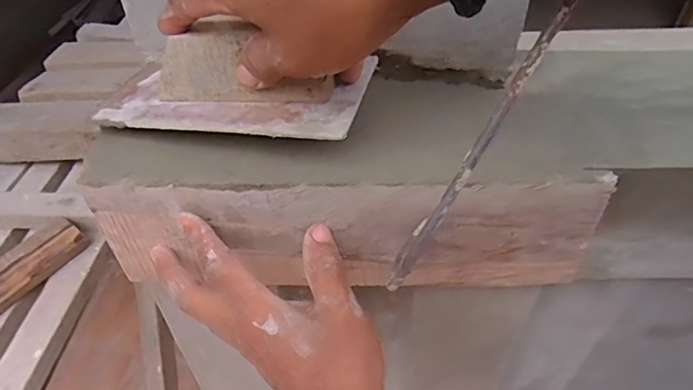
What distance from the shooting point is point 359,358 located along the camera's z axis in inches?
10.65

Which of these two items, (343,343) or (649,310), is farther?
(649,310)

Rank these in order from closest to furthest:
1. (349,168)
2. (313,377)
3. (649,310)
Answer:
1. (313,377)
2. (349,168)
3. (649,310)

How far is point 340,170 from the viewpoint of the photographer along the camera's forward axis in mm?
294

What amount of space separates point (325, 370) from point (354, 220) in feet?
0.299

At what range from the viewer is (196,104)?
0.991 ft

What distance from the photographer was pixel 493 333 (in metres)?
0.421

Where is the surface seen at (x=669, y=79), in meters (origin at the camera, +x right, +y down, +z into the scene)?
(0.221, -0.079, 0.350)

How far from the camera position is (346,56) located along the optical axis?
214 millimetres

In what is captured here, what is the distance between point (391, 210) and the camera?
0.999ft

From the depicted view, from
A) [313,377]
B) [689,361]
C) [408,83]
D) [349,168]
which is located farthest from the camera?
[689,361]

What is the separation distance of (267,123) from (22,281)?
67.5 cm

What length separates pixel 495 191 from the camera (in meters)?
0.289

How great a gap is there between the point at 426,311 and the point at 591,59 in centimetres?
22.8

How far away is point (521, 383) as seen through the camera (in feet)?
1.681

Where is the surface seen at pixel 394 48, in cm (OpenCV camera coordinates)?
(3.1, -9.6, 33.3)

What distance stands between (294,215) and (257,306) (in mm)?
60

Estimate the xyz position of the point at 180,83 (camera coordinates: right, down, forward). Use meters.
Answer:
(-0.097, -0.065, 0.299)

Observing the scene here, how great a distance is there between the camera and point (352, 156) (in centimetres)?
30.1

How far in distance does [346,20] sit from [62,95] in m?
0.945

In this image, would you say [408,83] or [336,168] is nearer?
[336,168]

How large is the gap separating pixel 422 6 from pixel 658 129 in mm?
208

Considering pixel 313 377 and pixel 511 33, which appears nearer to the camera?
pixel 313 377
